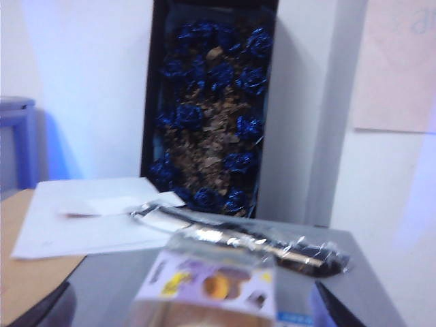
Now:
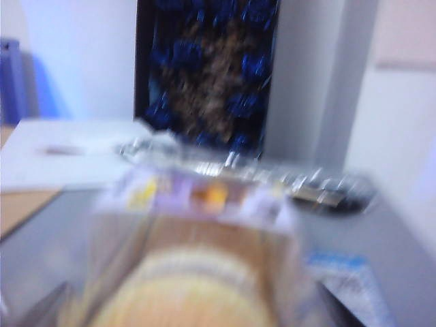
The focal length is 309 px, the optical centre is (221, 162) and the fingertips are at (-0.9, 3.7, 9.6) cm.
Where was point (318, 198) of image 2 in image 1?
[304, 259]
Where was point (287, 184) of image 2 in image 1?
[278, 248]
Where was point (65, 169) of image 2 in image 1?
[85, 234]
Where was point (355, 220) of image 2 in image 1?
[336, 279]
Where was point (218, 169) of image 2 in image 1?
[220, 236]
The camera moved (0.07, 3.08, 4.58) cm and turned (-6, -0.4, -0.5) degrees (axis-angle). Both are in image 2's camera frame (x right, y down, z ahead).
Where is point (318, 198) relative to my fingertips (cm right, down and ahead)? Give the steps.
In image 1: (304, 259)
Lens distortion: small
Without the rotation = (304, 259) rotated by (6, 0.4, 0.5) degrees = (303, 225)
Parallax in y = 225 − 198 = 27 px
Pixels from centre = 225 − 162 = 63 px
Depth = (focal length × move down − pixels from centre × move ahead) / parallax = (309 × 3.08 − 63 × 4.58) / 27 = (951.72 − 288.54) / 27 = 663.18 / 27 = 24.6 cm
Right of the camera = (x − centre x) × depth / focal length = (318 − 221) × 24.6 / 309 = 7.7 cm
Down from the camera = (y − centre y) × depth / focal length = (198 − 162) × 24.6 / 309 = 2.9 cm
From the fingertips = (right, down, depth) − fingertips = (7.7, 2.9, 24.6) − (-0.9, 3.7, 9.6) = (8.6, -0.8, 15.0) cm
Between the fingers? no
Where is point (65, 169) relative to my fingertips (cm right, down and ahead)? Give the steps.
In image 1: (85, 234)
Lens distortion: small
Without the rotation = (85, 234) rotated by (6, 0.4, 0.5) degrees = (90, 199)
Parallax in y = 199 − 169 = 30 px
Pixels from centre = 199 − 162 = 37 px
Depth = (focal length × move down − pixels from centre × move ahead) / parallax = (309 × 3.08 − 37 × 4.58) / 30 = (951.72 − 169.46) / 30 = 782.26 / 30 = 26.1 cm
Right of the camera = (x − centre x) × depth / focal length = (65 − 221) × 26.1 / 309 = -13.2 cm
Down from the camera = (y − centre y) × depth / focal length = (169 − 162) × 26.1 / 309 = 0.6 cm
From the fingertips = (right, down, depth) − fingertips = (-13.2, 0.6, 26.1) − (-0.9, 3.7, 9.6) = (-12.3, -3.1, 16.5) cm
Between the fingers? no
